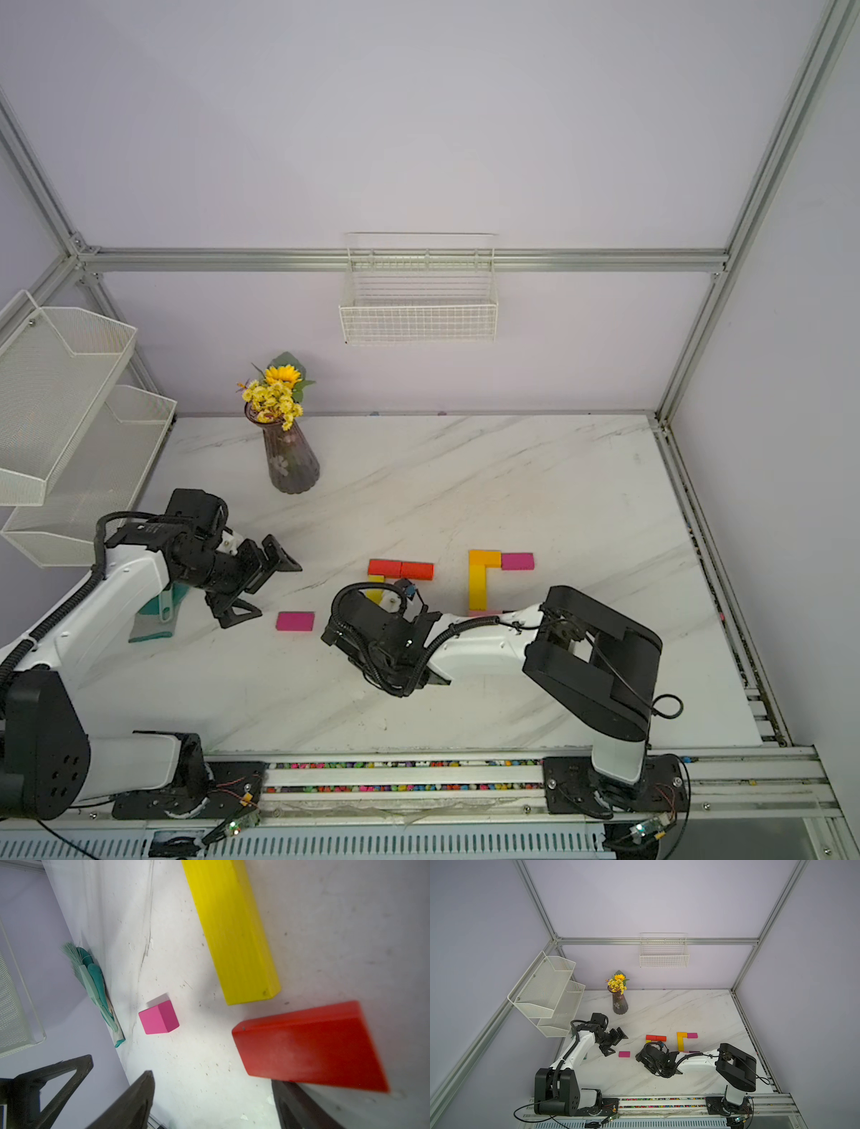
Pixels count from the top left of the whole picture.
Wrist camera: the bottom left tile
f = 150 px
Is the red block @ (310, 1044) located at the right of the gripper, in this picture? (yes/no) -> Yes.
